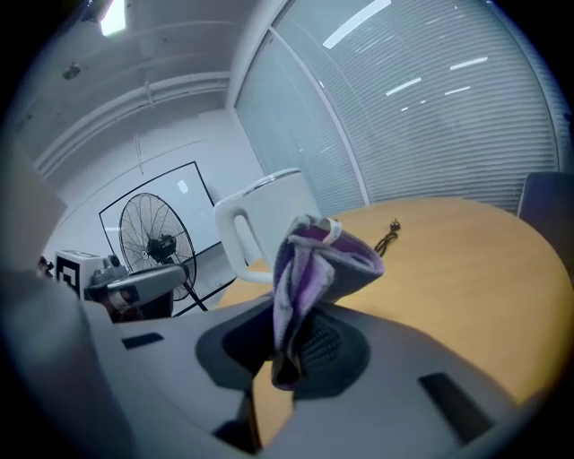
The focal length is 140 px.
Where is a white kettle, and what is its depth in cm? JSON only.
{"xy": [282, 196], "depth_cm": 20.9}
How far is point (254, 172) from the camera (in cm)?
172.2
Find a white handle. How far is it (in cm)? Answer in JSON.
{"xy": [228, 209], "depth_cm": 20.5}
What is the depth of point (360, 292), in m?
0.254
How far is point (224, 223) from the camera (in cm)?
20.5
